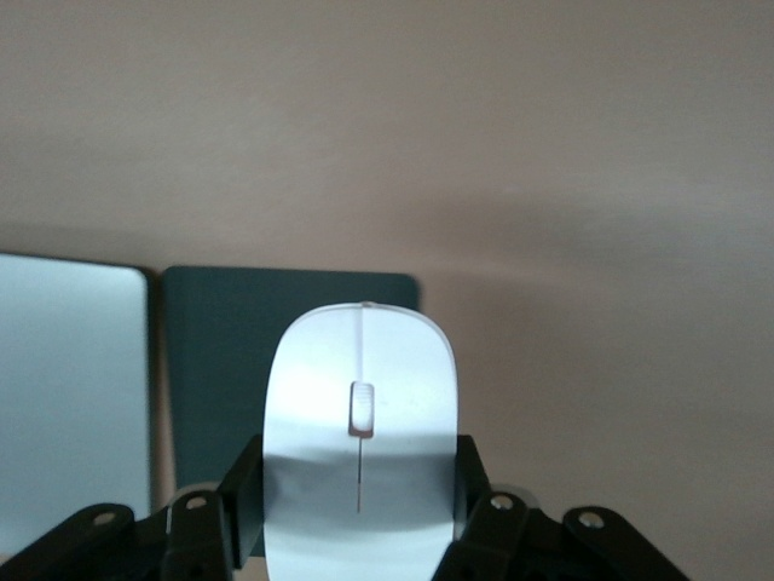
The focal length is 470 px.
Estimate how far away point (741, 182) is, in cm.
27.3
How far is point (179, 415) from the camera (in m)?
0.30
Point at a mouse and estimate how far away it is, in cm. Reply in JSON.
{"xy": [360, 414], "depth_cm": 13.3}
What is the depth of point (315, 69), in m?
0.26
